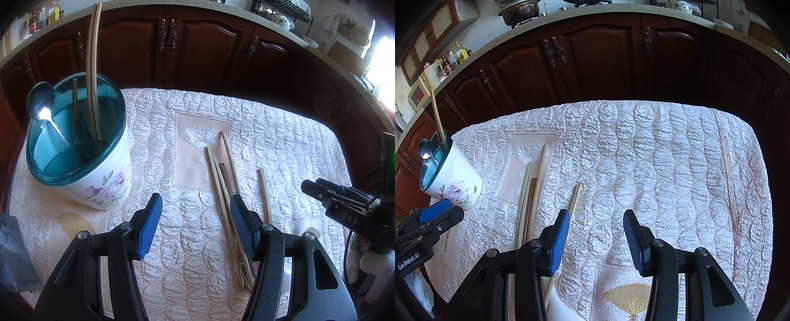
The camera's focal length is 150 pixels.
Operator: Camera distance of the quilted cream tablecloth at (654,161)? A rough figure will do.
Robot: Somewhere near 21 cm.
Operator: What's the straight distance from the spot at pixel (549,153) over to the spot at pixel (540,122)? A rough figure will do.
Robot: roughly 6 cm
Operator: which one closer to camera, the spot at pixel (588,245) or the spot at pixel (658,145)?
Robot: The nearer one is the spot at pixel (588,245).
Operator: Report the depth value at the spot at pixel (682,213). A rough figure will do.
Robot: Depth: 17 cm.
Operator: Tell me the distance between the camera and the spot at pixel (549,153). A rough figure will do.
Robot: Close to 25 cm.
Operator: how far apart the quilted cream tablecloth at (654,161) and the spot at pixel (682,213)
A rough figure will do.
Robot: About 8 cm, straight-line.
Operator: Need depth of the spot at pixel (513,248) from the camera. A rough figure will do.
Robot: About 18 cm.
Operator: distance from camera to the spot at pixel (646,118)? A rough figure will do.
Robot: Its depth is about 21 cm.
